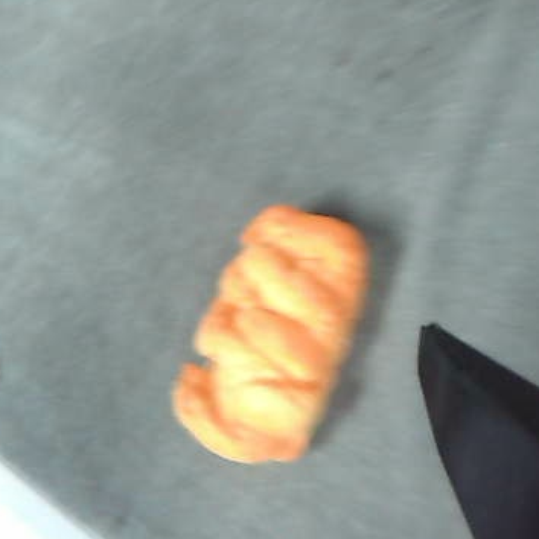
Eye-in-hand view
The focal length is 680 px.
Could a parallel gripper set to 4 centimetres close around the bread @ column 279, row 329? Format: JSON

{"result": false}

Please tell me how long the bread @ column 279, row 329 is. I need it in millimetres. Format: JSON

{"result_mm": 106}

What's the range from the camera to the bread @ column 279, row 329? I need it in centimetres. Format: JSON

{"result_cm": 27.6}

